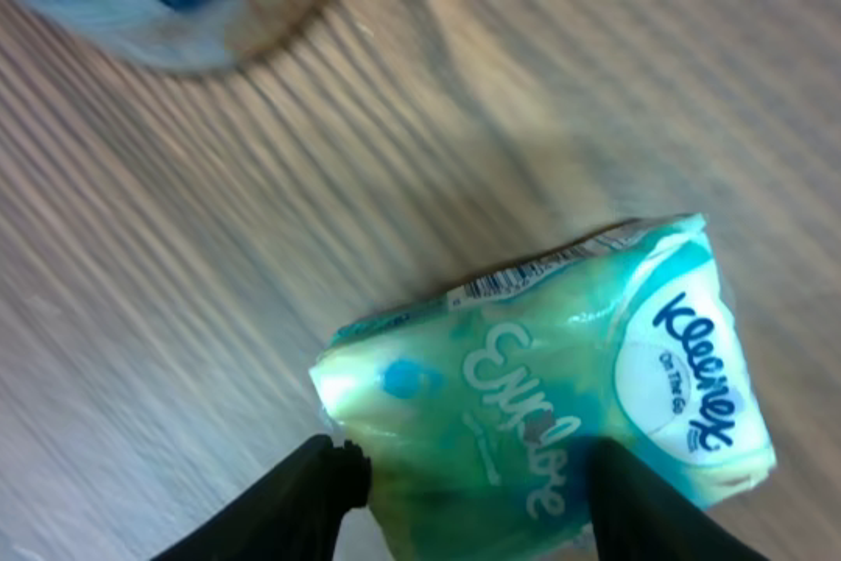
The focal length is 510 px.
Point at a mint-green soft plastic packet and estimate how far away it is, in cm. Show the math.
Location: (578, 348)
Edges: (374, 473), (736, 338)
Size in pixels = √((736 − 374)² + (473 − 338)²) = 386 px
Physical size ≈ 7.0 cm
Distance from the camera = focal length × physical size ÷ size in pixels = 510 × 7.0 ÷ 386 = 9.2 cm
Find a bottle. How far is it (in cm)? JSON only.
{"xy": [178, 36], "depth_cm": 9.0}
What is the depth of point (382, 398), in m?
0.091
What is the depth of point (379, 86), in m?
0.111
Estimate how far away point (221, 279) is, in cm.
11.4
